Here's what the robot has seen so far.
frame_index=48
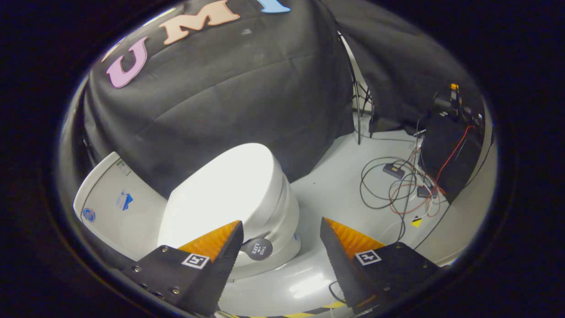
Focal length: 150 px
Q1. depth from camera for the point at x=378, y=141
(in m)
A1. 0.833 metres

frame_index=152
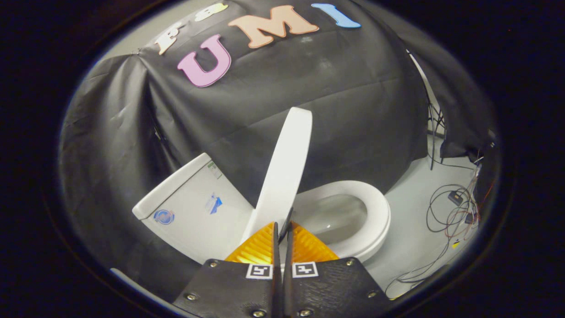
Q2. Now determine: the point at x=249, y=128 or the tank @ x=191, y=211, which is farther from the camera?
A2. the point at x=249, y=128

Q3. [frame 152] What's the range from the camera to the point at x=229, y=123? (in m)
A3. 0.705 metres

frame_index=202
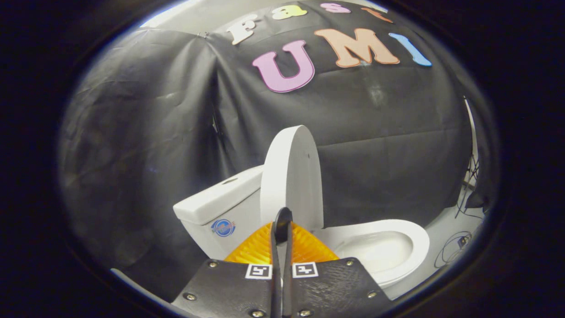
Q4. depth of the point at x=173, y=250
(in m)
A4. 0.357 metres

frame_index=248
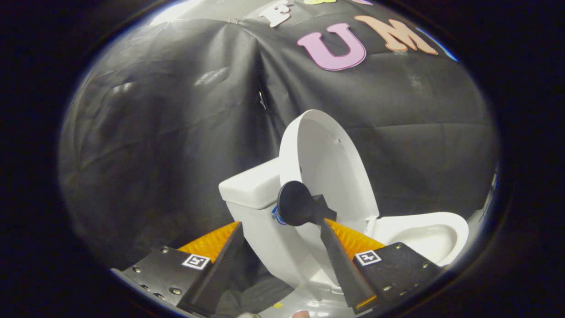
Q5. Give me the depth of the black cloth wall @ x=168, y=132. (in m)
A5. 0.412 metres

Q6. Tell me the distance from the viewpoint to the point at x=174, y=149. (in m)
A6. 0.419 metres

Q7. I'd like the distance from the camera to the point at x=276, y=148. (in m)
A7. 0.651 metres

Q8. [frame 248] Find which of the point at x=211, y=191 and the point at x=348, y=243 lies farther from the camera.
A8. the point at x=211, y=191

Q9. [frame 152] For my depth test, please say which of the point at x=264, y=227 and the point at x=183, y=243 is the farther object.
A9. the point at x=183, y=243

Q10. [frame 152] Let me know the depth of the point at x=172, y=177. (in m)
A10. 0.301 metres

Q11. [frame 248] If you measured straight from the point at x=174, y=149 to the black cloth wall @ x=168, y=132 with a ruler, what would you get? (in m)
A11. 0.075 metres

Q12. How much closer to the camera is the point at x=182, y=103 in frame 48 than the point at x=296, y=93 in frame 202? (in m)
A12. 0.184 metres

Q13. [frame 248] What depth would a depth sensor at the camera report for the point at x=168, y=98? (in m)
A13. 0.412 metres

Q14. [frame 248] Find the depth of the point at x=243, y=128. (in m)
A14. 0.548 metres

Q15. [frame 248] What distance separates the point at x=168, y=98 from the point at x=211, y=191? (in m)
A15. 0.454 metres

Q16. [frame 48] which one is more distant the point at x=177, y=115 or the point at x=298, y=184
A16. the point at x=298, y=184

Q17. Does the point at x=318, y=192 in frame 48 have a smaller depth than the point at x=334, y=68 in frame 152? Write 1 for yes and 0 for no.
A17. 0

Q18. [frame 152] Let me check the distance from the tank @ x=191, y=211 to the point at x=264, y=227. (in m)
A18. 0.290 metres

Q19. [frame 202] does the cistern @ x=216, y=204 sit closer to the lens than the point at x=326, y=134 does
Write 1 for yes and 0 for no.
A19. 1

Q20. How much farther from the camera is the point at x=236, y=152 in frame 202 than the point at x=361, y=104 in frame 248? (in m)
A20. 0.148 metres

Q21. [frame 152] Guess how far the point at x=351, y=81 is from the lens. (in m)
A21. 0.516 metres

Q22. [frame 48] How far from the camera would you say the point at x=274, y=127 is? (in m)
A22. 0.668 metres

